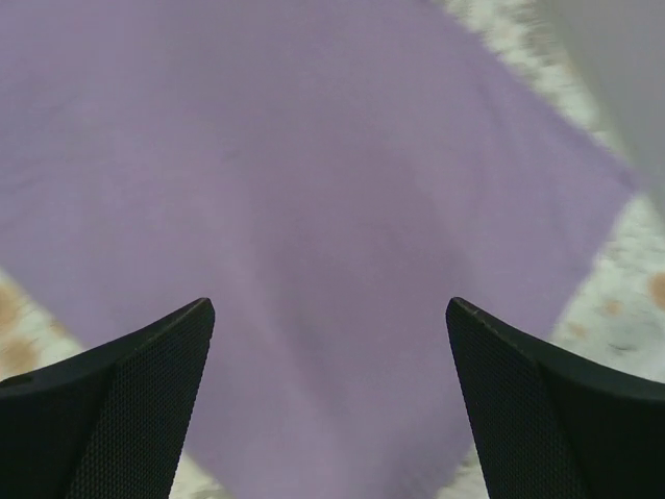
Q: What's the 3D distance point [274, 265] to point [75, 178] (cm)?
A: 18.1
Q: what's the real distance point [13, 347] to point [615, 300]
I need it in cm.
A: 53.0
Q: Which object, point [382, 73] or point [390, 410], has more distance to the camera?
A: point [382, 73]
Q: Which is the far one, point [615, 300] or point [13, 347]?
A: point [615, 300]
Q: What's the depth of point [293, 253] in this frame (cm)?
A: 35.7
